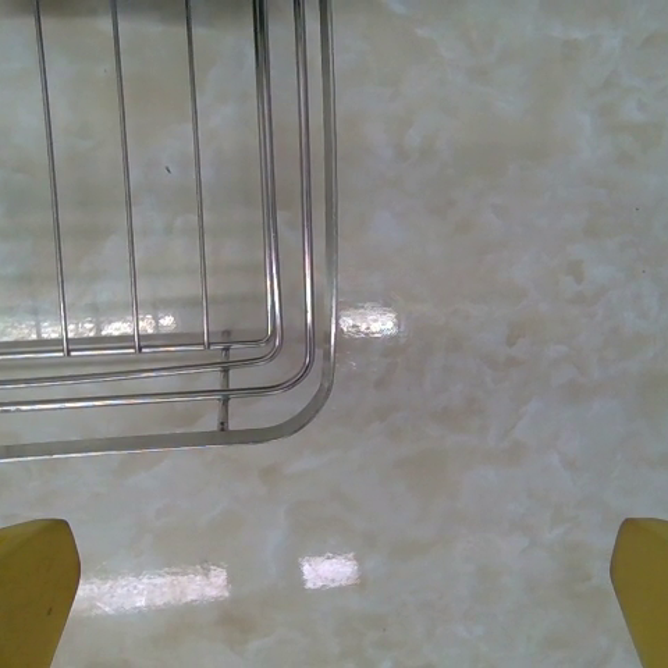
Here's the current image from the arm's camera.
In this picture, the dish rack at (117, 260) is left of the gripper or right?
Left.

In the direction the gripper is pointing, how far off is the dish rack, in inches? A rough figure will do.
7 inches.

